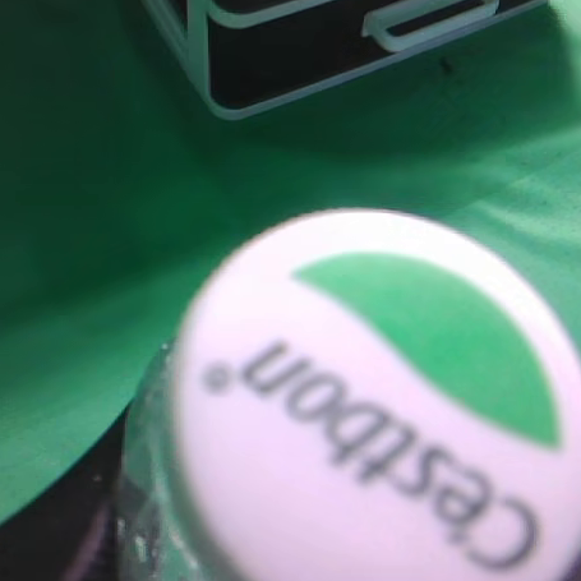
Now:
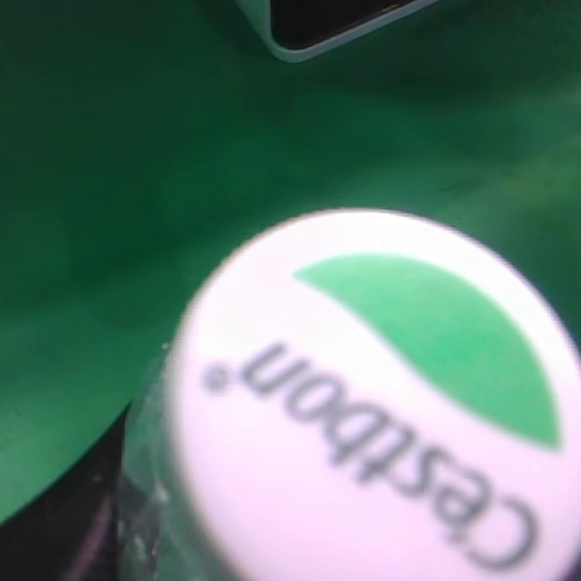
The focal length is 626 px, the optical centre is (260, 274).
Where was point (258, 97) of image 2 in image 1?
[196, 150]
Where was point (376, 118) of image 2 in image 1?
[304, 175]
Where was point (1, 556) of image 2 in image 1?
on the gripper
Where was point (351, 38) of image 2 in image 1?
[284, 103]
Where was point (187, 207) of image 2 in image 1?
[123, 249]
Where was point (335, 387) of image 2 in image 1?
moved
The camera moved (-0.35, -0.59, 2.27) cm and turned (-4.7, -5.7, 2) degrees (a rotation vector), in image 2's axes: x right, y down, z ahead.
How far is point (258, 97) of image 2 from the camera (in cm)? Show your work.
Match in image 1: (196, 150)
Lens distortion: small
Without the rotation = (196, 150) rotated by (4.7, 5.7, -2) degrees = (253, 98)
Parallax in x = 253 - 258 = -5 px, too small to triangulate
Depth ≈ 44.6 cm
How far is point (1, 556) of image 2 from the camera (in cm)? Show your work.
Match in image 1: it moves with the camera, so can't triangulate
Depth ≈ 6.8 cm
